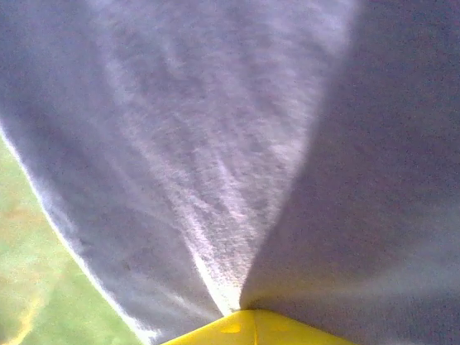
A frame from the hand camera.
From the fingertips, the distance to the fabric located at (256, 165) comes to 0.051 metres.
